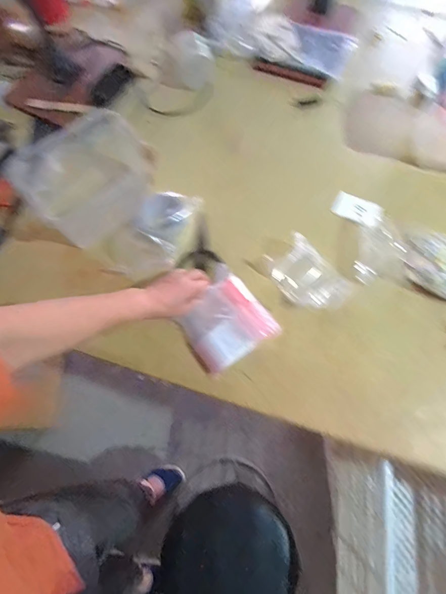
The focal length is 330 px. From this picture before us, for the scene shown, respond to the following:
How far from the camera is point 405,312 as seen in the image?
2.085ft

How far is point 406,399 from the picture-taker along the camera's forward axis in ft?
1.939

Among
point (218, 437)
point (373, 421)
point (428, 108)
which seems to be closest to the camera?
point (373, 421)

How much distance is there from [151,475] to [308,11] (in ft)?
4.915

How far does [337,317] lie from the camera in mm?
653

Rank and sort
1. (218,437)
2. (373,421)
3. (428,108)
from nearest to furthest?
(373,421) < (428,108) < (218,437)

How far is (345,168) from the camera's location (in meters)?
0.830

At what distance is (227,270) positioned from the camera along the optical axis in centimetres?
63.6

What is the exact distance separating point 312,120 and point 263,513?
967 millimetres

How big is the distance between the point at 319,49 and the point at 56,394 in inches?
56.11

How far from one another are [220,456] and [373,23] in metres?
1.429

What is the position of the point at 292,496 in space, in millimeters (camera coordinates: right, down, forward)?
(257, 744, 1231)

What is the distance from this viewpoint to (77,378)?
129.7cm

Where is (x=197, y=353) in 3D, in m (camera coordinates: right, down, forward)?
(-0.047, 0.104, 0.610)

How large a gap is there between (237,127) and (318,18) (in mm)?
380

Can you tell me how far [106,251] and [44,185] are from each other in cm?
21.9

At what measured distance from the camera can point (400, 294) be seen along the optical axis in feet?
2.115

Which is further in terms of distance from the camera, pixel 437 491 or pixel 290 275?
pixel 437 491

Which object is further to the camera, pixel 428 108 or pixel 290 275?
pixel 428 108

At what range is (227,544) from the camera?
768 mm

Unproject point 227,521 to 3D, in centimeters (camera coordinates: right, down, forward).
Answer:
(1.0, 53.7, 79.0)

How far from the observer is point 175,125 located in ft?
2.598

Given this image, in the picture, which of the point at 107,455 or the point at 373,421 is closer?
the point at 373,421
